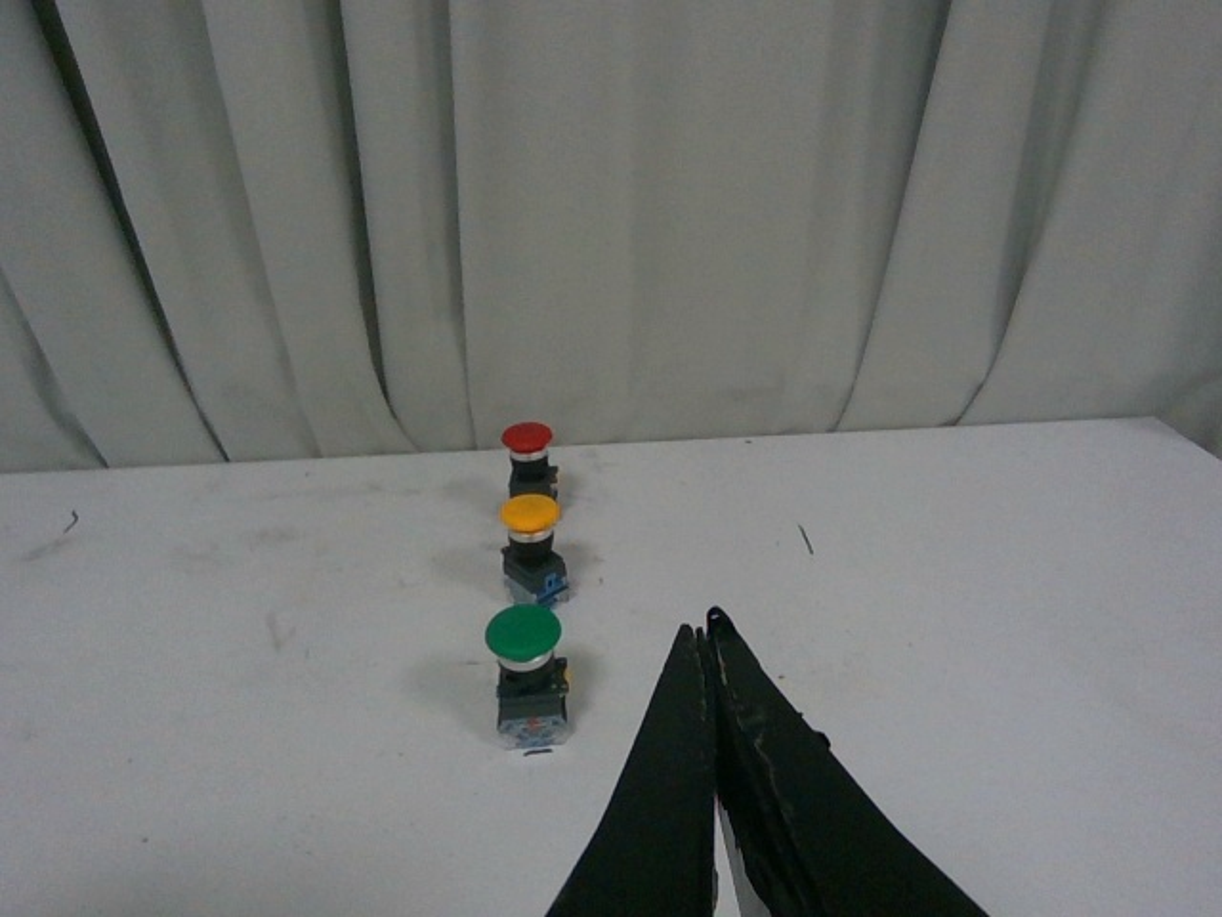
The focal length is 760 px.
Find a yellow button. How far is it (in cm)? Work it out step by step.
Location: (527, 514)
Opposite edges: (501, 514), (558, 514)
Apparent span = 558 - 501 = 57 px
Real span ~ 3.5 cm
Depth = focal length * real span / apparent span = 760 * 3.5 / 57 = 46.7 cm
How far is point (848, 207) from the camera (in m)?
0.588
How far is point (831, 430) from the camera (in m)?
0.712
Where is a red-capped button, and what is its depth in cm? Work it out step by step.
Location: (527, 438)
Opposite edges: (501, 438), (550, 438)
Apparent span = 550 - 501 = 49 px
Real span ~ 3.7 cm
Depth = focal length * real span / apparent span = 760 * 3.7 / 49 = 57.4 cm
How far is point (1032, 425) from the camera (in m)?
0.720
